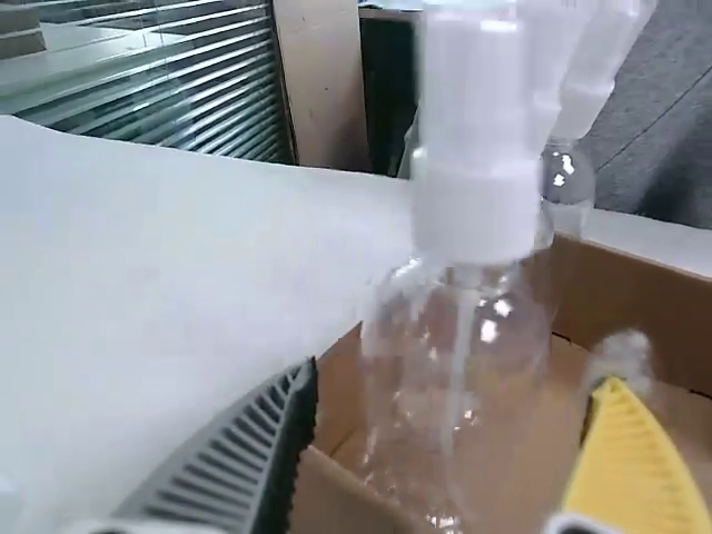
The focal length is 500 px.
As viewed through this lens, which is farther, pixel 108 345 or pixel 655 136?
pixel 655 136

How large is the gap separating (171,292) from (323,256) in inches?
3.30

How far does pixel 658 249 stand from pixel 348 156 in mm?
1410

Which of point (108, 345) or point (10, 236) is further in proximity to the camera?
point (10, 236)

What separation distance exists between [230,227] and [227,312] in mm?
87

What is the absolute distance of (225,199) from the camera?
0.338 meters

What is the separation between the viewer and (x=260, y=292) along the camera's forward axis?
9.89 inches

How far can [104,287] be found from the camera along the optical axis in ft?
0.802

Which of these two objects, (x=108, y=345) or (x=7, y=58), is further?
(x=7, y=58)

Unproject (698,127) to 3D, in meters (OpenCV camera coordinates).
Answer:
(0.220, -0.090, 0.324)

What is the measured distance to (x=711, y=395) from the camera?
20.9cm

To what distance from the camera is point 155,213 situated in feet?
1.019

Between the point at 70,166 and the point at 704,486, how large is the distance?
398mm

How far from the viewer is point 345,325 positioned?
235mm

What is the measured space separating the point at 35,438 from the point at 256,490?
0.432 ft

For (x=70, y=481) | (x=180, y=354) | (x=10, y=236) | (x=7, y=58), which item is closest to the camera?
(x=70, y=481)

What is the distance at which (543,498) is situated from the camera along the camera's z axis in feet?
0.553

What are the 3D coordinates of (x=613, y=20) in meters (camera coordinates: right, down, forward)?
(0.073, -0.071, 0.144)

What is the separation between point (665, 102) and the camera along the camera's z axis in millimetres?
320

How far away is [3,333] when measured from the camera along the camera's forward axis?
0.703ft

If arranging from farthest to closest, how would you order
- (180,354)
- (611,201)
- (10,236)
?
1. (611,201)
2. (10,236)
3. (180,354)

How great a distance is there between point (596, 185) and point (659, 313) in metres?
0.173

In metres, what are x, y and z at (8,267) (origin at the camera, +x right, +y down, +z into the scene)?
(-0.174, 0.000, 0.252)
